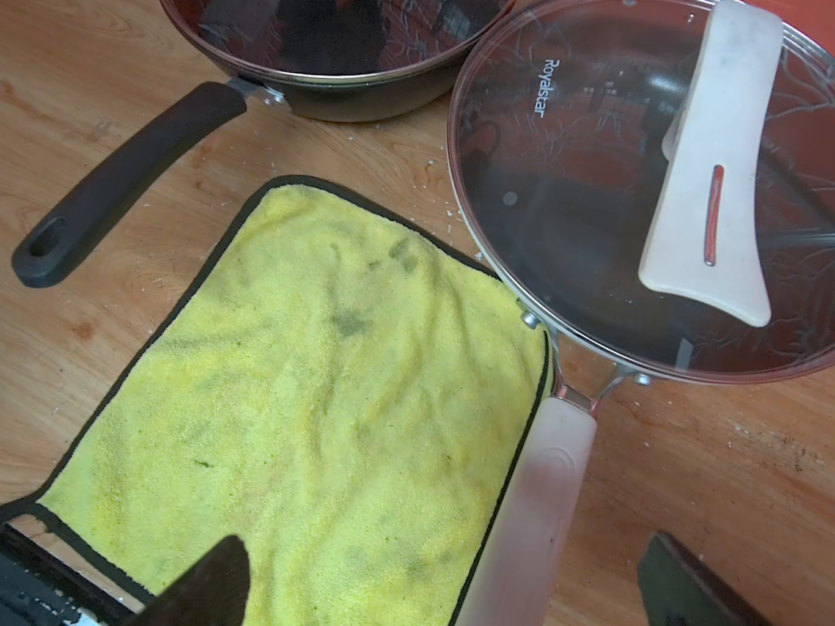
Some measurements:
Give the along-axis distance from the fingertip plane to the cloth at x=319, y=409. In metres, please.

0.177 m

teleop check: sideways distance from claw to the cloth at x=319, y=409 in metres?

0.096 m left

